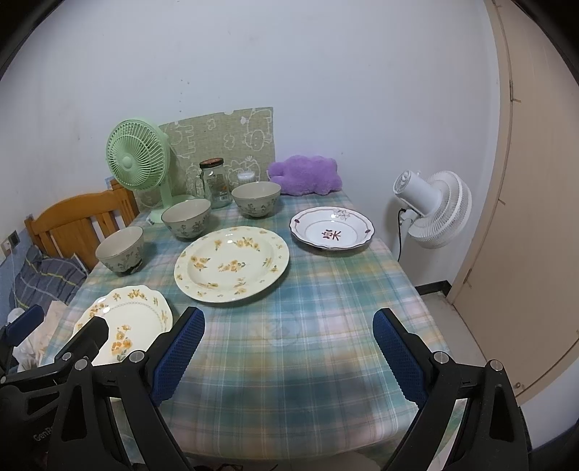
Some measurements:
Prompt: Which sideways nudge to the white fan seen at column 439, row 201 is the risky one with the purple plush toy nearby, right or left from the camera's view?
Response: left

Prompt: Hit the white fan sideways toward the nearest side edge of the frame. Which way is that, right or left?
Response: right

